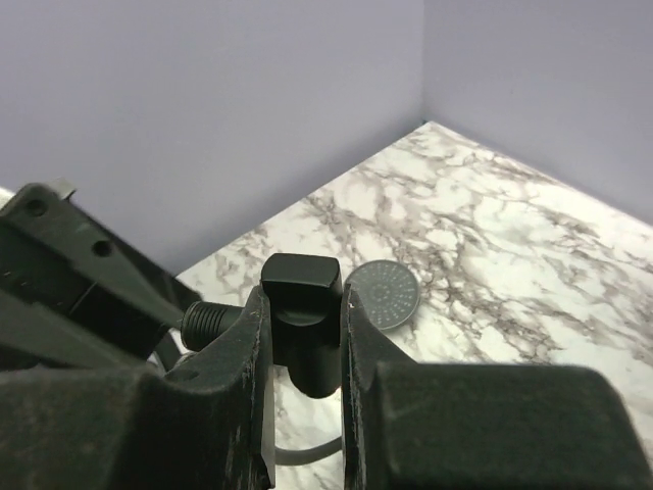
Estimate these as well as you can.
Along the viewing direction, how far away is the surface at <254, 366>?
0.088 m from the camera.
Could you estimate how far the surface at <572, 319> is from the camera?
Depth: 0.561 m.
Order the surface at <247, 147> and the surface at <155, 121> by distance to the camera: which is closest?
The surface at <155, 121> is closest.
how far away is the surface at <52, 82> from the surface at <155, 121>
Somewhere around 0.133 m.
